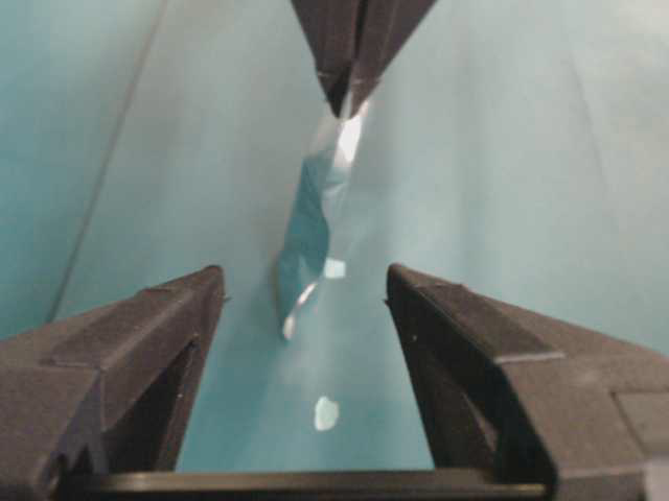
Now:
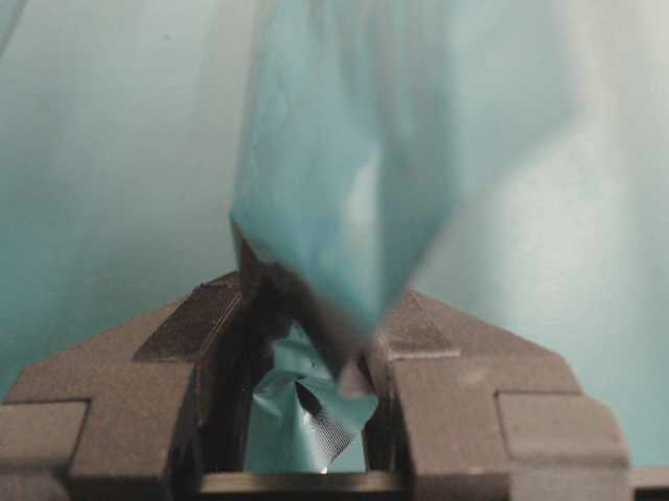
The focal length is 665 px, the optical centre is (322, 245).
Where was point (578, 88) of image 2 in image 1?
[449, 147]
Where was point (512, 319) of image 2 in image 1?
[406, 248]
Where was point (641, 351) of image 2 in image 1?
[466, 265]
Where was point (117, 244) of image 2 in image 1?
[218, 202]
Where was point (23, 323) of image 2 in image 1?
[172, 234]
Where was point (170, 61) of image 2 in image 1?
[244, 121]
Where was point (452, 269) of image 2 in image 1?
[379, 225]
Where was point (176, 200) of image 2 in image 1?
[246, 185]
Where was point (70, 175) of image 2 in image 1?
[194, 170]
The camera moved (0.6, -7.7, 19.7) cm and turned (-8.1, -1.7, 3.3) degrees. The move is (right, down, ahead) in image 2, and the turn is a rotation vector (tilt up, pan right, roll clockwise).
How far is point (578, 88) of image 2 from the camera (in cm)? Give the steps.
Same point in image 1: (449, 147)
Lens distortion: small
Corrected for the turn = (449, 147) rotated by (8.1, 1.7, -3.3) degrees = (465, 39)
Shift in x = 465 - 578 = -113 px
Pixels from centre = 465 - 322 = 143 px
Depth = (focal length * move right - pixels from centre * move ahead) / shift = (665 * 0.6 - 143 * 19.7) / (-113) = (399 - 2817.1) / (-113) = -2418.1 / (-113) = 21.4 cm
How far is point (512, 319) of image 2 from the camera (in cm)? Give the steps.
Same point in image 1: (406, 248)
Lens distortion: small
Corrected for the turn = (406, 248) rotated by (8.1, 1.7, -3.3) degrees = (424, 148)
Shift in y = 148 - 319 = -171 px
Pixels from centre = 148 - 245 = -97 px
Depth = (focal length * move down - pixels from centre * move ahead) / shift = (665 * (-7.7) - (-97) * 19.7) / (-171) = (-5120.5 - (-1910.9)) / (-171) = -3209.6 / (-171) = 18.8 cm
